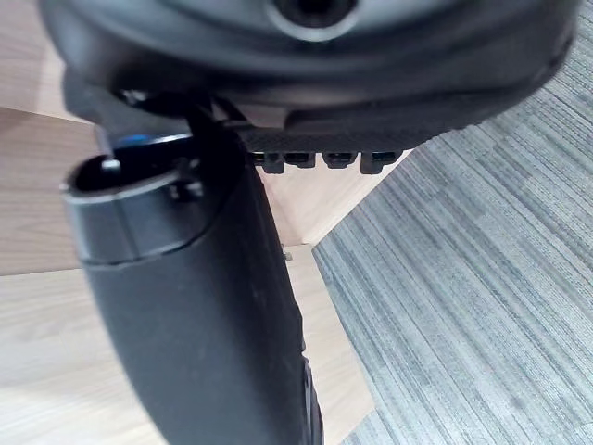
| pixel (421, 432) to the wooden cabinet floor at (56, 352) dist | 765 mm |
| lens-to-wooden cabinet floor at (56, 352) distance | 367 mm |
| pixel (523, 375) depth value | 551 mm |
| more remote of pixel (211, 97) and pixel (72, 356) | pixel (72, 356) |
